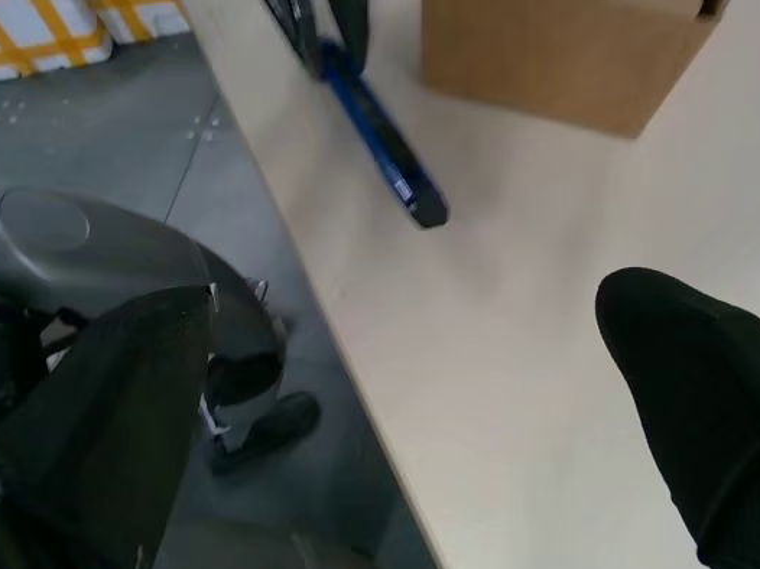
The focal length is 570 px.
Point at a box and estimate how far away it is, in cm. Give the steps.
Pixel: (568, 15)
Opposite edges: (422, 22), (717, 22)
Span in pixels = 717 − 422 = 295 px
Physical span ≈ 9.7 cm
Distance from the camera = focal length × physical span ÷ span in pixels = 570 × 9.7 ÷ 295 = 18.7 cm
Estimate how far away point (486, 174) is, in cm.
21.1
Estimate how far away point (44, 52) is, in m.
1.27
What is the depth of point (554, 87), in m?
0.21
